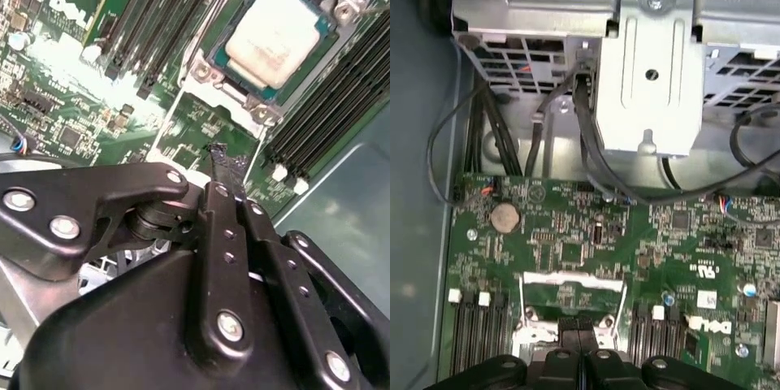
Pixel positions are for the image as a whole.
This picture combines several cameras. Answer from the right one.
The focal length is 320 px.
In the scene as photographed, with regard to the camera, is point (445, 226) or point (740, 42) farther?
point (445, 226)

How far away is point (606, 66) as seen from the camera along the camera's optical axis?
0.151 metres

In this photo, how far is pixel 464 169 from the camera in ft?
0.773

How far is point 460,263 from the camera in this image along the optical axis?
22.5cm

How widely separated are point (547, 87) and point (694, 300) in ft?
0.591

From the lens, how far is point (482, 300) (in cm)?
20.6

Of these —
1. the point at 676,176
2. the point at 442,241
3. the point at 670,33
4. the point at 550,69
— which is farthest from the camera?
the point at 676,176

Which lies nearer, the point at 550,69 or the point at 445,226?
the point at 550,69

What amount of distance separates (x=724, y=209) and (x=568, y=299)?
4.70 inches

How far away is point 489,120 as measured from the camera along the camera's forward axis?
237 millimetres

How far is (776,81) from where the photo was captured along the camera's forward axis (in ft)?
0.633

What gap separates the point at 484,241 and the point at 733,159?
0.632ft

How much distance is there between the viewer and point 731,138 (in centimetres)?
22.6

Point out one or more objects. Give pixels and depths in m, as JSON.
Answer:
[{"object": "silver sheet-metal drive cage", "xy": [648, 73], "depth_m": 0.155}, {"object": "green motherboard", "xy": [567, 235], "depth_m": 0.228}]

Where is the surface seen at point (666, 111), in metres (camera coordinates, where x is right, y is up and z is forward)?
(0.037, 0.038, 0.151)

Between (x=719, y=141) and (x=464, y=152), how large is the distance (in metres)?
0.192

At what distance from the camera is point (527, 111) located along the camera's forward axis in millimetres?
249

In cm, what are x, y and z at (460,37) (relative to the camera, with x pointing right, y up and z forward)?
(-6.3, 8.0, 15.8)
